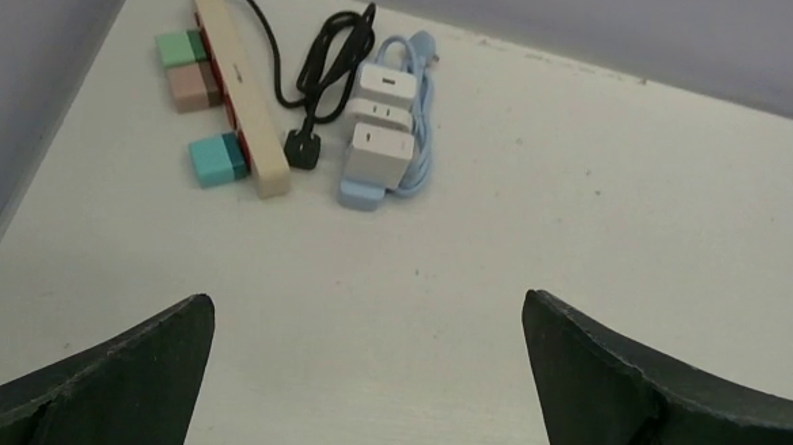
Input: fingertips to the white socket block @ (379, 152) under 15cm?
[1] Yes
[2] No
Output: 2
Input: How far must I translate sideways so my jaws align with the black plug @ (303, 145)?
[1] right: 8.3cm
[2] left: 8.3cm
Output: 2
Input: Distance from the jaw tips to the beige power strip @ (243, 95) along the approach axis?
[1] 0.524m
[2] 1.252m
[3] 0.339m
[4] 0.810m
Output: 3
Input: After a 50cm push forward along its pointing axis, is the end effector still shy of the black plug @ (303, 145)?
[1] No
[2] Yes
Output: 1
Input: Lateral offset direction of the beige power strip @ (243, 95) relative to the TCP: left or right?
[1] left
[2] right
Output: 1
